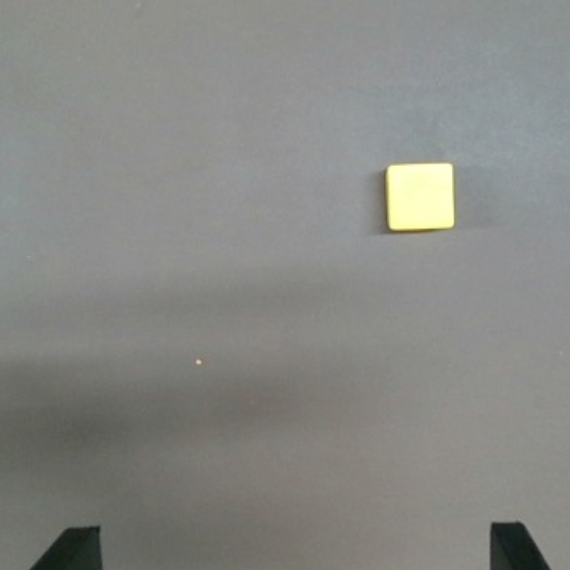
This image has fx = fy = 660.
**What's the camera's distance to the yellow block? Roughly is fine.**
~0.50 metres

**In the image from the wrist camera, what shift lines the gripper up on the yellow block? Roughly is fine.**
right: 0.07 metres, up: 0.10 metres

